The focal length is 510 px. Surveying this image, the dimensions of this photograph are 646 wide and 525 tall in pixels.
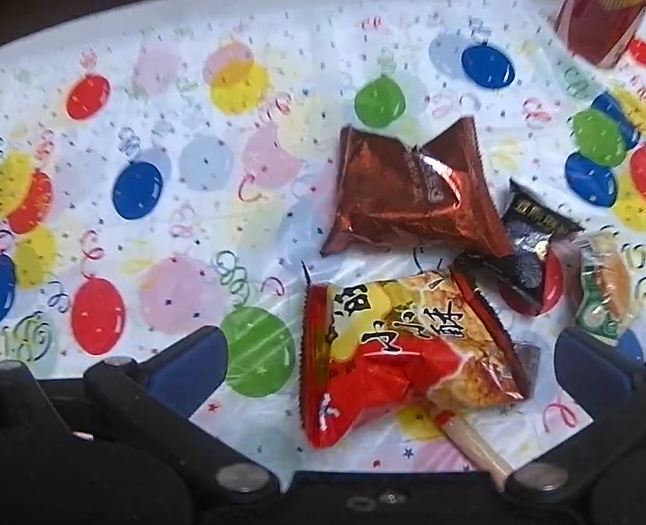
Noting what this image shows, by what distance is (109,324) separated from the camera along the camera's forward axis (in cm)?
28.4

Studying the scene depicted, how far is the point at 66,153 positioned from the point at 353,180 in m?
0.221

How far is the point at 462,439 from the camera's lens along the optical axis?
242 millimetres

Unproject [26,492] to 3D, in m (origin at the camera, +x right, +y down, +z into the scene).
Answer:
(-0.042, 0.032, 0.056)

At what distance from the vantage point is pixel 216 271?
29.5cm

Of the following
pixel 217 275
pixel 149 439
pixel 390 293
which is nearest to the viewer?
pixel 149 439

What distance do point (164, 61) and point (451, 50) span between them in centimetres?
22.8

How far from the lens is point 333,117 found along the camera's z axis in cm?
33.5

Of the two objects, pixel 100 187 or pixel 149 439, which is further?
pixel 100 187

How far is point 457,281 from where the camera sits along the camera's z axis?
0.273 meters

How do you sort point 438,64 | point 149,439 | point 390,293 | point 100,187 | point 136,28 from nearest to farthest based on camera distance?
1. point 149,439
2. point 390,293
3. point 100,187
4. point 438,64
5. point 136,28

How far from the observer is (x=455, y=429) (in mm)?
243

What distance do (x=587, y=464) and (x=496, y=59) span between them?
1.190 ft

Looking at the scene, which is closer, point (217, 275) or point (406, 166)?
point (406, 166)

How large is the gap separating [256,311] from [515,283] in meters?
0.145

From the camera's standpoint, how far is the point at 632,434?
65 mm

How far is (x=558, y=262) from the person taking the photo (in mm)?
275

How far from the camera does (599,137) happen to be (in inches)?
12.68

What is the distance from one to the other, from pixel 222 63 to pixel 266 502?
361mm

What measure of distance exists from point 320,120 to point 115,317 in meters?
0.185

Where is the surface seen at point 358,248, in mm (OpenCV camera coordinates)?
(21, -8, 294)

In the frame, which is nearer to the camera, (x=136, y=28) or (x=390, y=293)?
(x=390, y=293)

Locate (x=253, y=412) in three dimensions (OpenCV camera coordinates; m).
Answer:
(-0.038, 0.079, 0.260)
